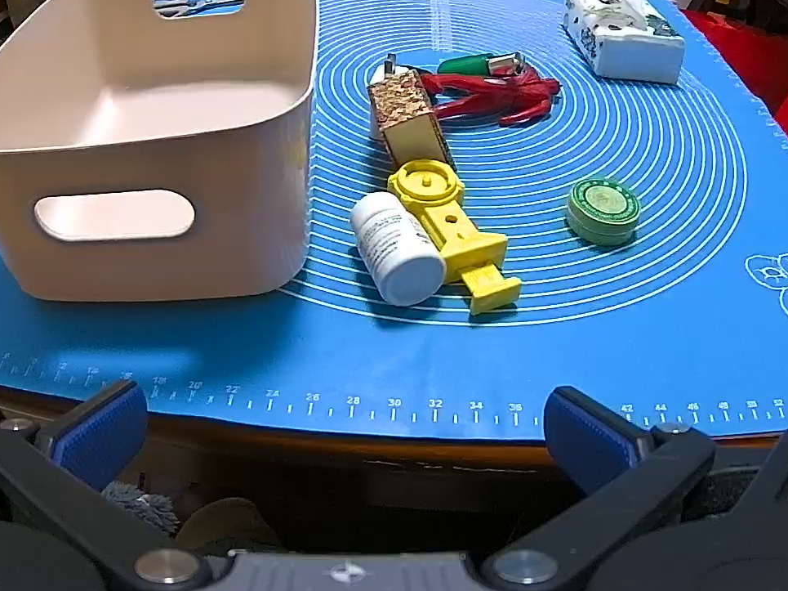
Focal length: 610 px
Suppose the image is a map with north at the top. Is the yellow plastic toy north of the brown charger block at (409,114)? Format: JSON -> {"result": "no"}
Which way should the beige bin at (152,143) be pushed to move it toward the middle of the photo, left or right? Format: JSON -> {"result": "right"}
